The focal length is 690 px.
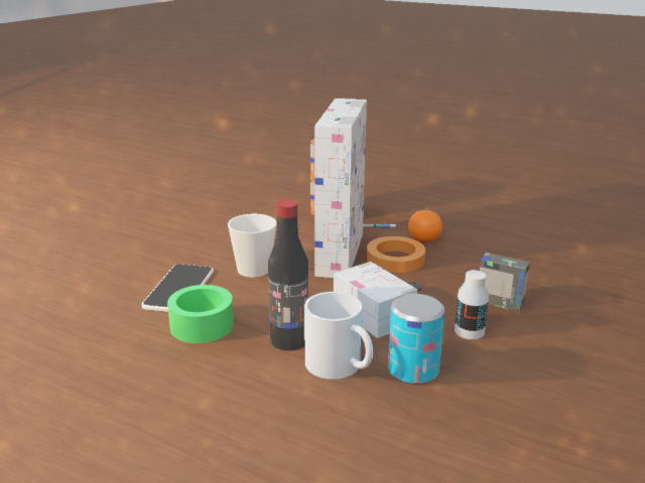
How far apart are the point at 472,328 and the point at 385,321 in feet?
0.444

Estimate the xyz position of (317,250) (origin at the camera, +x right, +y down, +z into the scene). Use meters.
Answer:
(-0.008, 0.016, 1.258)

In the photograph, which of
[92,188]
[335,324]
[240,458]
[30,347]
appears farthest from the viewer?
[92,188]

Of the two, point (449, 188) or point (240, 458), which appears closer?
point (240, 458)

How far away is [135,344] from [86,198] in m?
0.673

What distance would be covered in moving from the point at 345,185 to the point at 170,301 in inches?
13.86

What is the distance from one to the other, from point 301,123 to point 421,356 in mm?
1413

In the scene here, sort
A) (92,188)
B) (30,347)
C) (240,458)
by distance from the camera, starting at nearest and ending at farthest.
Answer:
(240,458) < (30,347) < (92,188)

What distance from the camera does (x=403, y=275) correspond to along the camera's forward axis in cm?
128.8

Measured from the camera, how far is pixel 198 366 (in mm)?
1021

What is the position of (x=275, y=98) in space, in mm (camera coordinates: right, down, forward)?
(-173, -531, 2565)

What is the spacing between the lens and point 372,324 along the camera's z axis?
3.592 feet

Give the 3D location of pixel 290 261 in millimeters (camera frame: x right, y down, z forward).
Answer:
(-46, 28, 1001)

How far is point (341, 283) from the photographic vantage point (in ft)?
3.749

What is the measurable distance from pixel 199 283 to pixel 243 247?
0.102 m

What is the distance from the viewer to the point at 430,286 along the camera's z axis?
1.249 m

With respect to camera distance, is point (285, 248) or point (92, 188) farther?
point (92, 188)

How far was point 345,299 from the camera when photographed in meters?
1.024

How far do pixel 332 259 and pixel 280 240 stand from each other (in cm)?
27.2

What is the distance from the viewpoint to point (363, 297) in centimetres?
109.8

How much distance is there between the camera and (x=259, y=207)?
1.587m

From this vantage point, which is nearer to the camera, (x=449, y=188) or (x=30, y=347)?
(x=30, y=347)

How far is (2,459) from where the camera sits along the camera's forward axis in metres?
0.845
